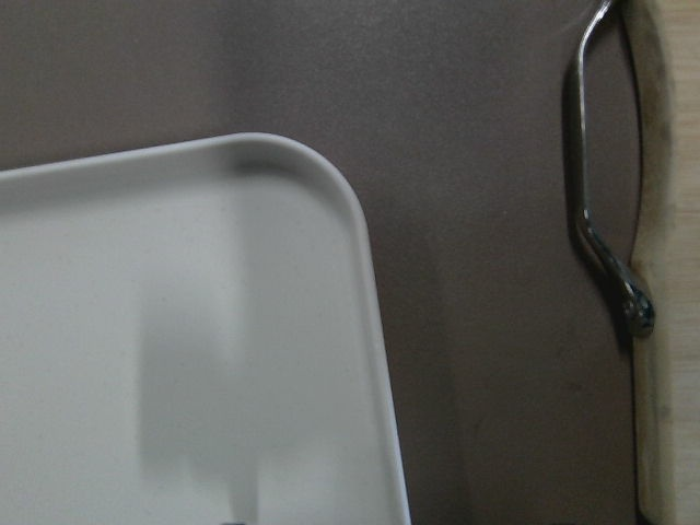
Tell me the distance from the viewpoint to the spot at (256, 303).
6.2in
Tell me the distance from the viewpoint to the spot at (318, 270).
6.2in
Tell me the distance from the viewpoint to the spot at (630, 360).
6.1in
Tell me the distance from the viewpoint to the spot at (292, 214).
6.2in
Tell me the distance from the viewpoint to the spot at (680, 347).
5.5in
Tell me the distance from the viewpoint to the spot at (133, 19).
6.4in
